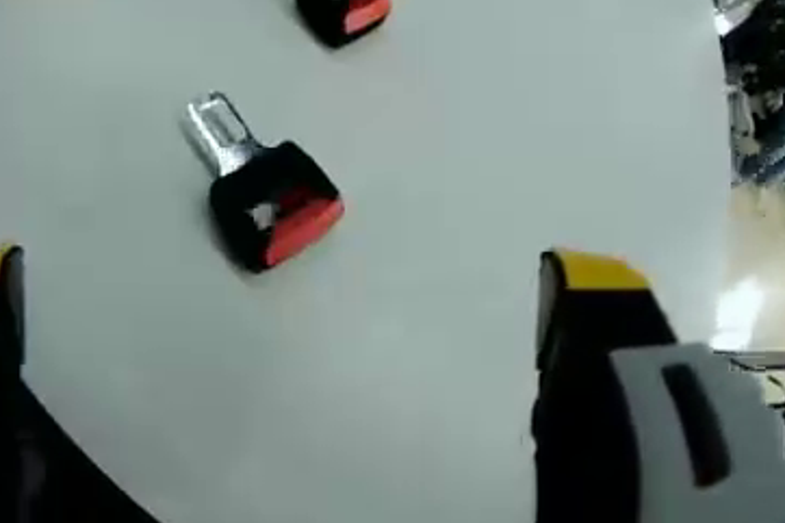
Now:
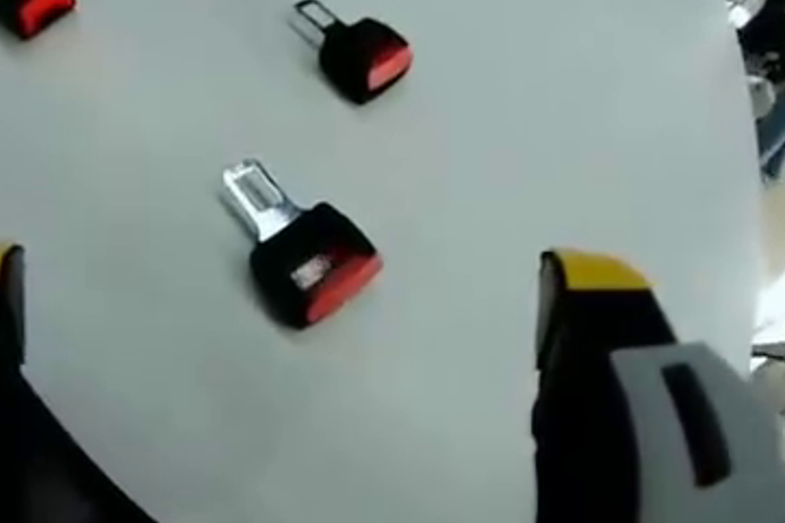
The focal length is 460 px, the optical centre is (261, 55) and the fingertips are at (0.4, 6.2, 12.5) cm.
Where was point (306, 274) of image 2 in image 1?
[264, 213]
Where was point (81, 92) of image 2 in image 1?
[52, 18]
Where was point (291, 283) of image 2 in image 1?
[250, 222]
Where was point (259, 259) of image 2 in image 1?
[218, 195]
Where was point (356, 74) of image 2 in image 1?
[333, 18]
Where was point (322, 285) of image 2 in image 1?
[282, 226]
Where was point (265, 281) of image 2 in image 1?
[224, 219]
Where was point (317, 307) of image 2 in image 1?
[276, 249]
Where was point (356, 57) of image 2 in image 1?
[334, 1]
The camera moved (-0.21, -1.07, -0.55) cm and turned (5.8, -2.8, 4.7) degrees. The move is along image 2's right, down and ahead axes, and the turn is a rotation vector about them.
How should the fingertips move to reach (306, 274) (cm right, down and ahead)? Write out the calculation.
Same point in image 1: (264, 213)
Lens distortion: too large to triangulate
Depth: about 18.6 cm
Right of the camera: about 2.0 cm
Down from the camera: about 9.7 cm
From the fingertips = (right, down, depth) - fingertips = (2.0, 9.7, 18.6) - (0.4, 6.2, 12.5) = (1.6, 3.5, 6.1) cm
If I closed now, would that point be between the fingertips? no
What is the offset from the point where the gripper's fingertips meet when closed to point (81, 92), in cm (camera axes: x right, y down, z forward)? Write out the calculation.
Same point in image 1: (52, 18)
Lens distortion: too large to triangulate
Depth: about 26.3 cm
Right of the camera: about -10.9 cm
Down from the camera: about 2.2 cm
From the fingertips = (right, down, depth) - fingertips = (-10.9, 2.2, 26.3) - (0.4, 6.2, 12.5) = (-11.3, -4.0, 13.8) cm
If I closed now, would that point be between the fingertips? no
